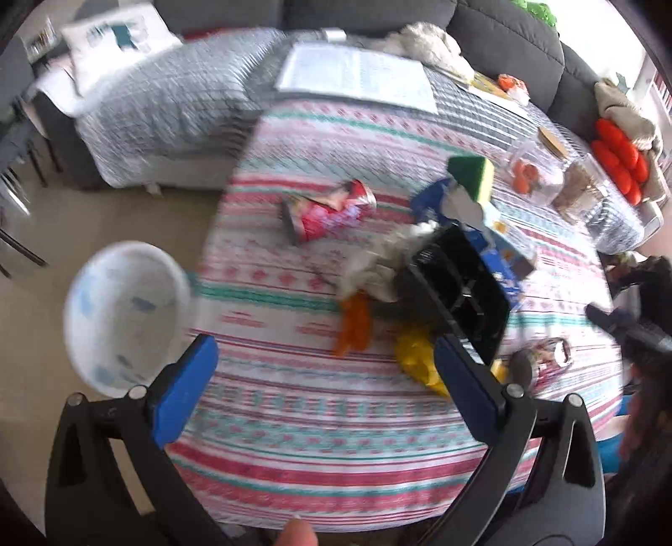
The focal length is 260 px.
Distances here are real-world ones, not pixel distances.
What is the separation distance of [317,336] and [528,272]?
264mm

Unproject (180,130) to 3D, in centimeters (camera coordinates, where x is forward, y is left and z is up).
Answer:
(43.3, 30.9, 28.5)

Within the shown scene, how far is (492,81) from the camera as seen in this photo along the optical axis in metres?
0.585

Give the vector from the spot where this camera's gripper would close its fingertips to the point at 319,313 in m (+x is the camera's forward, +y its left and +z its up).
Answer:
(0.093, 0.005, -0.008)

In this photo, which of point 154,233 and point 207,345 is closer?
point 207,345

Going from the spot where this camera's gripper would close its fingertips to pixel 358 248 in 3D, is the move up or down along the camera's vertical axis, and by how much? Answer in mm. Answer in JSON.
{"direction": "up", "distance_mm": 52}

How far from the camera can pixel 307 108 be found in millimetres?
366

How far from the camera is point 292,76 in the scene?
367mm

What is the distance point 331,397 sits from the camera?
0.190 metres

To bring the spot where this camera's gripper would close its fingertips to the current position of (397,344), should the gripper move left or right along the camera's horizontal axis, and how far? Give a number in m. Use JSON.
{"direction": "right", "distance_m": 0.063}

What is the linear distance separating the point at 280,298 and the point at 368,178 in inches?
7.46

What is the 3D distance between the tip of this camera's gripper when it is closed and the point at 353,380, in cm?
9.5

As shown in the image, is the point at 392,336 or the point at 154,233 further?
the point at 154,233

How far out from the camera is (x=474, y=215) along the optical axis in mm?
232

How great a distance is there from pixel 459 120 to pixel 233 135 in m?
0.450

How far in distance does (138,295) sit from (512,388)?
39.7 cm

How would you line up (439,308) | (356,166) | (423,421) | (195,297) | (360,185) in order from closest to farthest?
(439,308), (423,421), (195,297), (360,185), (356,166)

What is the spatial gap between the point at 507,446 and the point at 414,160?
1.227 feet

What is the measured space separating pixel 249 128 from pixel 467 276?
438 millimetres

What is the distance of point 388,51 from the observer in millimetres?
459

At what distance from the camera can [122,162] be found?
0.491m

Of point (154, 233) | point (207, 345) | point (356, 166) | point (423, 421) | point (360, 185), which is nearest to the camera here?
point (207, 345)

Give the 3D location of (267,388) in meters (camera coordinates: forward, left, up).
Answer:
(0.188, 0.046, -0.099)

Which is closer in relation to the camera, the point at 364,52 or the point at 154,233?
the point at 364,52

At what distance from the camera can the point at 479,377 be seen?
7.1 cm

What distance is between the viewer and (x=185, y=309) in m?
0.223

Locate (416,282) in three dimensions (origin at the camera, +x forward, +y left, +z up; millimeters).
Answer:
(158, -58, -11)
